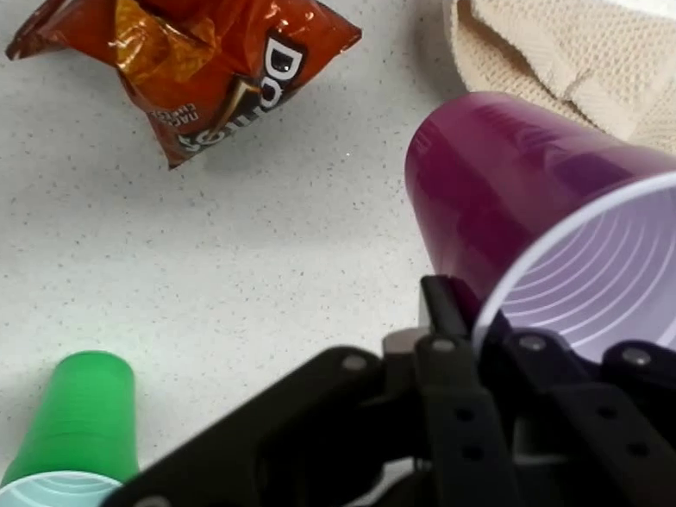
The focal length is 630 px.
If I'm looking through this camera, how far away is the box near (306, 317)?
No box in view, so I can't say.
How far back from the lens is the point at (467, 401)?
10.1 centimeters.
The point at (151, 467) and the red chip bag near (221, 43): which of them is farther from the lens?
The farther one is the red chip bag near (221, 43).
Where in the image do you see a purple cup, and how far from the camera (in cm)?
(515, 154), 16.5 centimeters
What distance is the point at (324, 283) from the camera at?
The depth is 46.3 centimeters.
